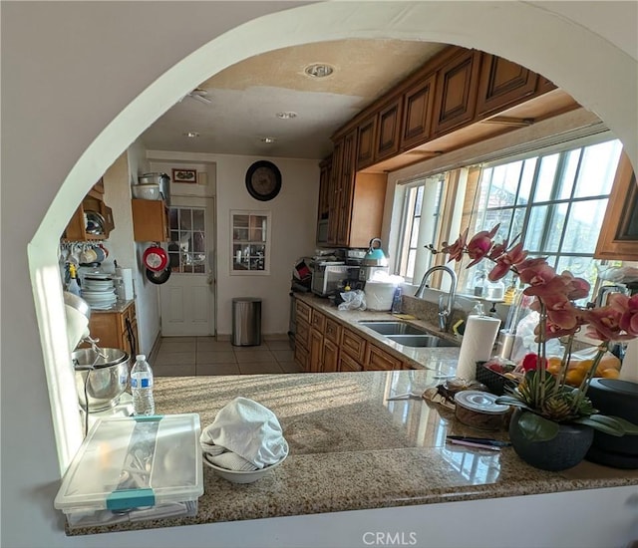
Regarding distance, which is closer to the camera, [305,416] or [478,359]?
[305,416]

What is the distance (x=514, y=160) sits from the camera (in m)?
1.95

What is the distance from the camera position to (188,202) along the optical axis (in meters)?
4.61

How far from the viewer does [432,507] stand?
78 cm

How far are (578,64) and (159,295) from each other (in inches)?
194

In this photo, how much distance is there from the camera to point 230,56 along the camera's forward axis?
637 mm

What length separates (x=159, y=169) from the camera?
4.47m

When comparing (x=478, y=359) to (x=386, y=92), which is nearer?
(x=478, y=359)

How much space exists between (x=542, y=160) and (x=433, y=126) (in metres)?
0.64

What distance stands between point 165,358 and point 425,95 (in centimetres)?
389

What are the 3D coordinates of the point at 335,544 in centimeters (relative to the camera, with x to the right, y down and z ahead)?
(4, 64, 76)

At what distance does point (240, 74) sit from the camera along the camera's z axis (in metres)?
2.15

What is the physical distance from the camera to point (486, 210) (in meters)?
2.17

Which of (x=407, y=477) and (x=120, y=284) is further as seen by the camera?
(x=120, y=284)

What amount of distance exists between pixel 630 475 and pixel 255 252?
4346 mm

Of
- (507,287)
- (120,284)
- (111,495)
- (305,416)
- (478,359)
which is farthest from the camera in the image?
(120,284)

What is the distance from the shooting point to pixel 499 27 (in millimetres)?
692

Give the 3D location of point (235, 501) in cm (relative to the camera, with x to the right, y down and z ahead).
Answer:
(-18, 49, 69)

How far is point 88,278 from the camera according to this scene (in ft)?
9.23

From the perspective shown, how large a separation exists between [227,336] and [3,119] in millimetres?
4487

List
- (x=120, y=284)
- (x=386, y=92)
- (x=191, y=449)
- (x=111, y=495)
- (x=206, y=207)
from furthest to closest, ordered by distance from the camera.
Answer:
(x=206, y=207) → (x=120, y=284) → (x=386, y=92) → (x=191, y=449) → (x=111, y=495)

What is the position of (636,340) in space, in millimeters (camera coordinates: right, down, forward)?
(944, 197, 955)

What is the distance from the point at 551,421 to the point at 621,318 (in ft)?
0.97
